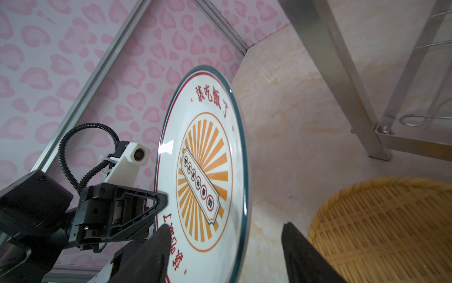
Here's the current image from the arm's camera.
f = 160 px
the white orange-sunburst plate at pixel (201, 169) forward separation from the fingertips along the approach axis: 6.3 centimeters
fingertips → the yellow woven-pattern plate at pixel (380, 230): 18.2 centimeters
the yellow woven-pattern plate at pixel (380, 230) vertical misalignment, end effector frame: down by 6.4 centimeters
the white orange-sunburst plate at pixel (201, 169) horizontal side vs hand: left
